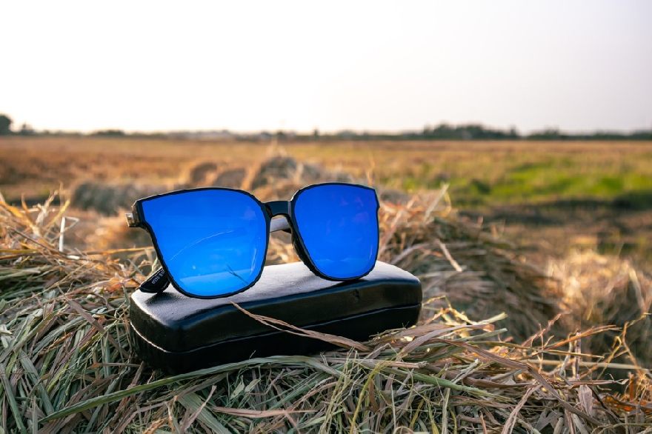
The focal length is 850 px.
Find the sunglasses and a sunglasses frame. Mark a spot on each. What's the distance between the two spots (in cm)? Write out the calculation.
Sunglasses: at (242, 229), depth ≈ 46.0 cm
Sunglasses frame: at (267, 213), depth ≈ 46.7 cm
Offset across the image ≈ 1.6 cm
Depth offset = 46.7 - 46.0 = 0.7 cm
Straight-line distance = sqrt(offset across the image^2 + depth offset^2) = sqrt(1.6^2 + 0.7^2) = 1.7 cm
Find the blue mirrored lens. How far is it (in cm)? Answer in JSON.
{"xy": [209, 238], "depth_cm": 44.9}
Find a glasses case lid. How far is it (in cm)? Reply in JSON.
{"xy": [270, 301], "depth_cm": 43.2}
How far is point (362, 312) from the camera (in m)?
0.46
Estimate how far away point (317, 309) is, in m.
0.45
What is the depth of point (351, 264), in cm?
47.8
